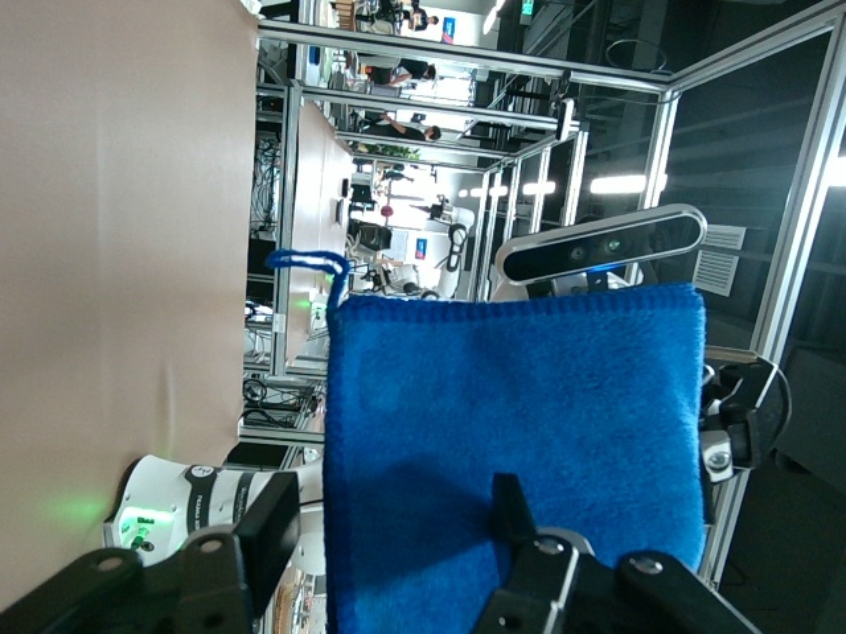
Along the gripper frame's vertical axis, how far is the towel located at [565, 392] from where the gripper points, in inches? Answer: 1.6 up
How far must I translate sideways so my jaws align with the towel located at [565, 392], in inches? Answer: 2.1 to the right
